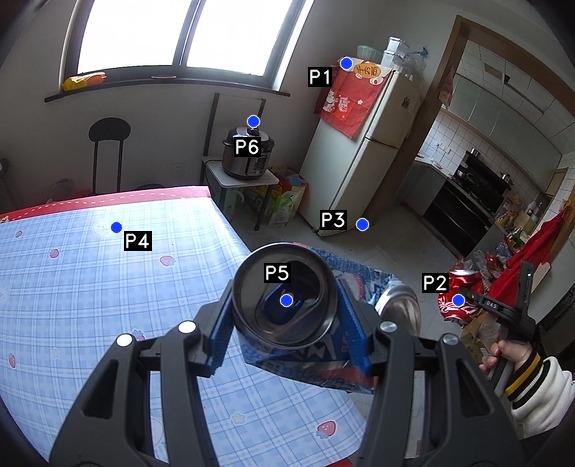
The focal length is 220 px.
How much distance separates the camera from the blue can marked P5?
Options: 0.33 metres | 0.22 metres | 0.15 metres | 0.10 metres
0.10 metres
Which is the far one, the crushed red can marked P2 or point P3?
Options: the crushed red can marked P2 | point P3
point P3
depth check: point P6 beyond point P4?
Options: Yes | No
Yes
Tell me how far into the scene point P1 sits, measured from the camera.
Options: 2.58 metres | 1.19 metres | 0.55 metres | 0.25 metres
1.19 metres
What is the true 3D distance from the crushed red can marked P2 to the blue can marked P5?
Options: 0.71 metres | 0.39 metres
0.39 metres
